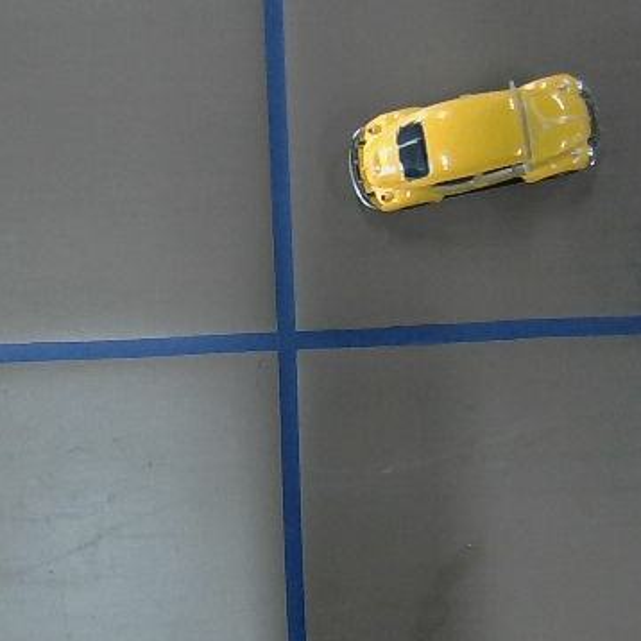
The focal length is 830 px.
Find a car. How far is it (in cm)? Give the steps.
Location: (532, 133)
Edge pixels: (350, 167), (596, 118)
Size in pixels = √((596 − 350)² + (167 − 118)²) = 251 px
Actual size ≈ 12.2 cm
Depth = focal length × actual size / size in pixels = 830 × 12.2 / 251 = 40.3 cm
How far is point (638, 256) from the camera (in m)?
0.444
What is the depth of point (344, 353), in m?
0.453
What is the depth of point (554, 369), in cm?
45.1
